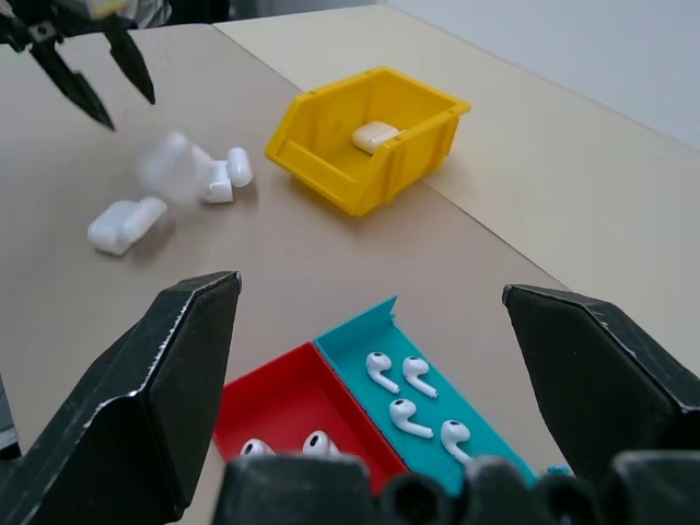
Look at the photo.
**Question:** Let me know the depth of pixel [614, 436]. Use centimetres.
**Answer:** Somewhere near 6.6 cm.

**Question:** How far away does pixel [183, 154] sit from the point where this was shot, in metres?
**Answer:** The camera is 0.410 m from pixel [183, 154].

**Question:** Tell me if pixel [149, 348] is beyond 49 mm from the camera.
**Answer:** Yes.

